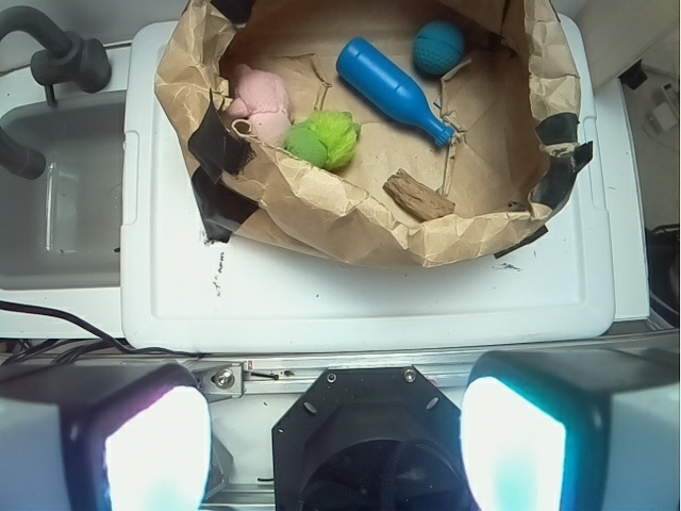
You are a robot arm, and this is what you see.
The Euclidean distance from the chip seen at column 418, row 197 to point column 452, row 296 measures 3.4 inches.
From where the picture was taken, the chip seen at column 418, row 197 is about 11.0 inches away.
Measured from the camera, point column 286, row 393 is 11.6 inches away.
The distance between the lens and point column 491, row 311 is 11.4 inches.
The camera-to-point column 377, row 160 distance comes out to 11.7 inches.
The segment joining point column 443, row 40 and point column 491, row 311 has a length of 8.7 inches.
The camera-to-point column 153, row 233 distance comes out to 11.6 inches.
